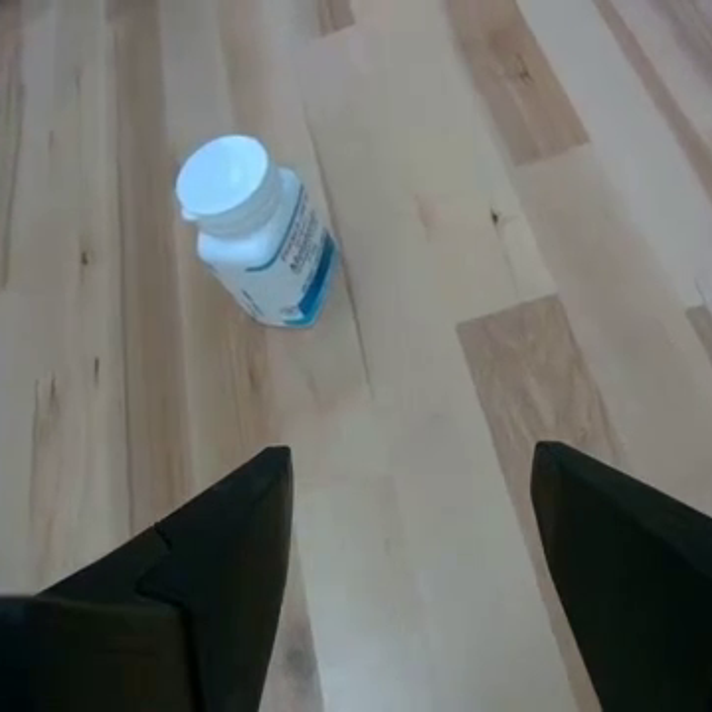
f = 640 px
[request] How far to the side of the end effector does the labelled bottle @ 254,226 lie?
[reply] Left: 49 mm
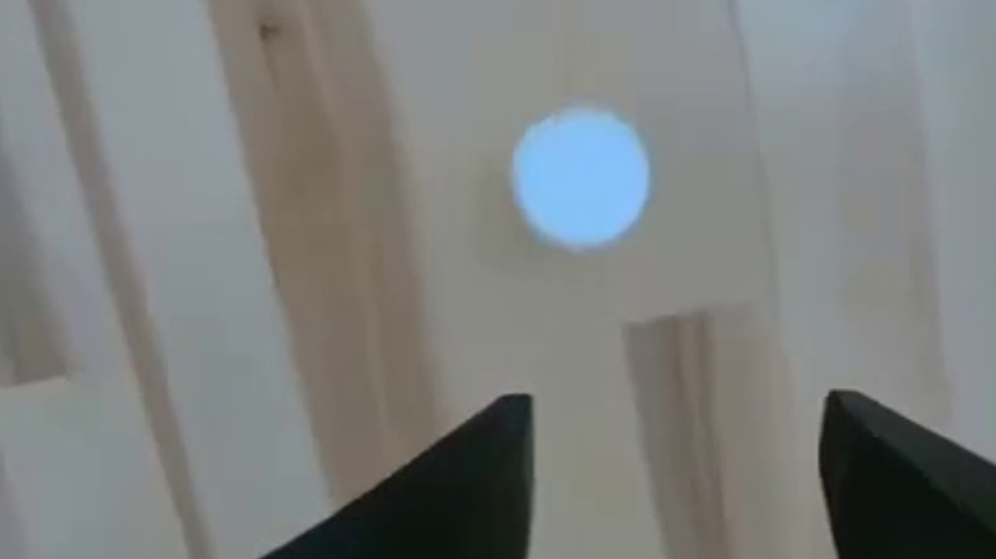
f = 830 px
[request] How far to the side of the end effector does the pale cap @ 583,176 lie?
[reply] Left: 15 mm
